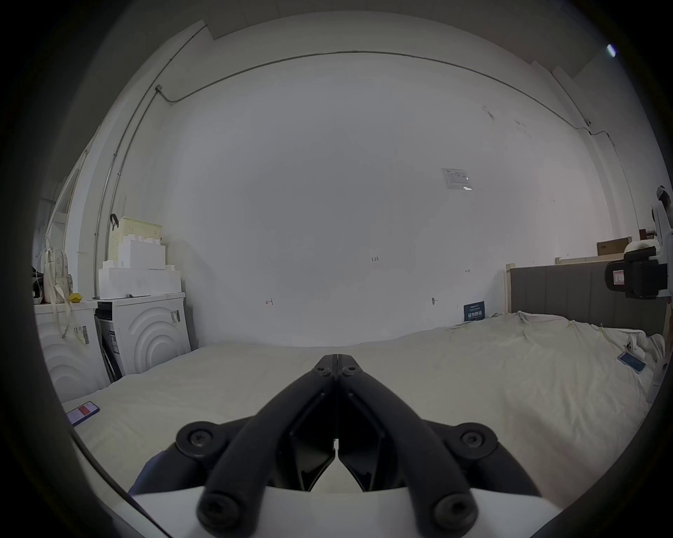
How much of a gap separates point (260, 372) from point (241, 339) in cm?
53.3

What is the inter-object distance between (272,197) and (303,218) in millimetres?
253

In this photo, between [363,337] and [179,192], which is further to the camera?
[179,192]

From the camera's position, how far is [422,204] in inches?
44.56

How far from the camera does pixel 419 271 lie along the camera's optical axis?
1116 mm

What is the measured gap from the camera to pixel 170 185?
1.218 metres

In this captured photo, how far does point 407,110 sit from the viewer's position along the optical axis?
3.818 ft

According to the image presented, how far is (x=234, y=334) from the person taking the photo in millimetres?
1141

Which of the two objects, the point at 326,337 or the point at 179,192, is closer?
the point at 326,337

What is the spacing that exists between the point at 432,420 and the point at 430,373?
0.251 meters

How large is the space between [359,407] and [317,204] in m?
1.182

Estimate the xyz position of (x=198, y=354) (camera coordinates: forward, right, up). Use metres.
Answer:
(0.849, -0.758, -0.462)

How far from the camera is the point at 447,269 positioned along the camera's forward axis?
1110 mm

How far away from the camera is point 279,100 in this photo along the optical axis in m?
1.208

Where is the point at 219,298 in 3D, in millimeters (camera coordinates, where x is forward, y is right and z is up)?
(1157, -775, -191)

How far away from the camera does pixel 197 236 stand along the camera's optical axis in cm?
118.3

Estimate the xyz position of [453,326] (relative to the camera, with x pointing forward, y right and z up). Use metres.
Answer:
(0.999, 0.678, -0.333)

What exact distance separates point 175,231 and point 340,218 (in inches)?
50.12

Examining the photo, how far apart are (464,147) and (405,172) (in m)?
0.626

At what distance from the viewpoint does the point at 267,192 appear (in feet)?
3.839

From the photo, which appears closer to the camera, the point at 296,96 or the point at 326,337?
the point at 326,337
